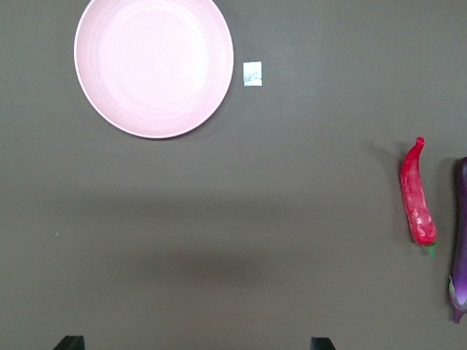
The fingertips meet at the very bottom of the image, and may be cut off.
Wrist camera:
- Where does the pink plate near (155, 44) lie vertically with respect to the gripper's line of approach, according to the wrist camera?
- Up: 0.235 m
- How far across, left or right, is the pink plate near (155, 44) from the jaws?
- Left: 0.078 m
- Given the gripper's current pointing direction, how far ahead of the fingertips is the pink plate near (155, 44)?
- About 0.349 m
